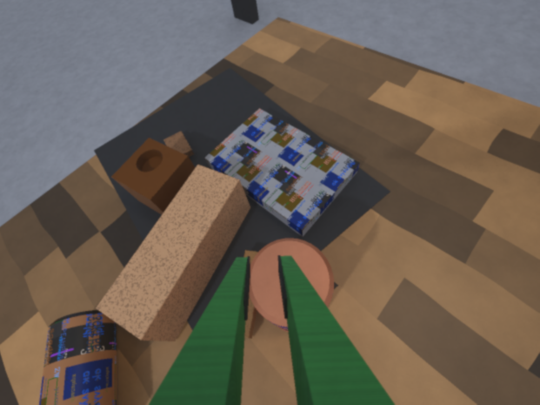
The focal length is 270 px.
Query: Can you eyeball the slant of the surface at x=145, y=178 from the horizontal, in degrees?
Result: ~0°
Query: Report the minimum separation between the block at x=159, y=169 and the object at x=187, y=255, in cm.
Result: ~3 cm
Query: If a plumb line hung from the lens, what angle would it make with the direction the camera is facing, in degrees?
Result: ~29°
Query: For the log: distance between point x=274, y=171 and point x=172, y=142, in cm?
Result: ~20 cm
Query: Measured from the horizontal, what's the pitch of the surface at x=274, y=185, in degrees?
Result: ~0°
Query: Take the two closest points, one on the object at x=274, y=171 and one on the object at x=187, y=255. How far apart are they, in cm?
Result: ~1 cm
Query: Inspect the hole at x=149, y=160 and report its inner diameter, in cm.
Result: ~4 cm
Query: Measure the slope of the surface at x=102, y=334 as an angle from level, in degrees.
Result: ~69°
